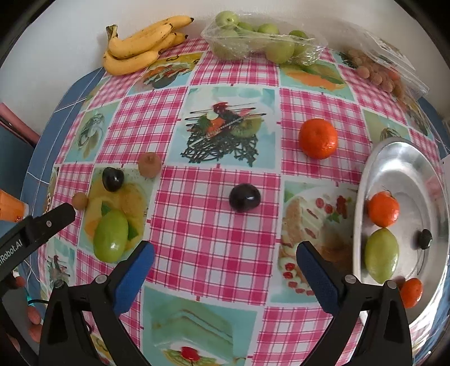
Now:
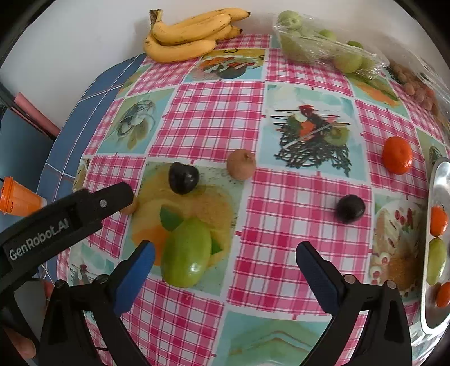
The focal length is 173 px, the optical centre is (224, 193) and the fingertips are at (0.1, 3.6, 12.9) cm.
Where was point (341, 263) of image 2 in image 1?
[240, 251]
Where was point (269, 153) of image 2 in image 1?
[177, 152]
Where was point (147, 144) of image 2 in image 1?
[96, 152]
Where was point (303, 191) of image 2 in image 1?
[201, 183]
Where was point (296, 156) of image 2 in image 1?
[199, 152]
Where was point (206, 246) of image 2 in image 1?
[122, 229]
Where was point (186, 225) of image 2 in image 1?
[108, 215]
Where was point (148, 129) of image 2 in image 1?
[98, 140]
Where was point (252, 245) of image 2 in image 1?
[158, 231]
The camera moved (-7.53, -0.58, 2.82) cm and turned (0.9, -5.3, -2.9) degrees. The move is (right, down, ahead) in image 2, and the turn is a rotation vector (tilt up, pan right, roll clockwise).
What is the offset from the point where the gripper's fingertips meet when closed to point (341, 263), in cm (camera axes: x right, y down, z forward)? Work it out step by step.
In image 1: (240, 251)
Lens distortion: too large to triangulate
Depth by eye ≈ 11.4 cm
Right of the camera ≈ 10.0 cm
Down from the camera ≈ 6.0 cm
From the fingertips = (right, down, depth) - fingertips = (10.0, 6.0, 11.4) - (0.1, 3.6, 12.9) = (9.9, 2.4, -1.5) cm
If I closed now, would that point be between the fingertips? no
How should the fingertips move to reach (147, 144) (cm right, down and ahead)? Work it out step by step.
In image 1: (96, 152)
Lens distortion: too large to triangulate
Depth by eye ≈ 19.2 cm
Right of the camera ≈ -9.4 cm
Down from the camera ≈ -6.1 cm
From the fingertips = (right, down, depth) - fingertips = (-9.4, -6.1, 19.2) - (0.1, 3.6, 12.9) = (-9.5, -9.7, 6.3) cm
If I closed now, would that point be between the fingertips? no
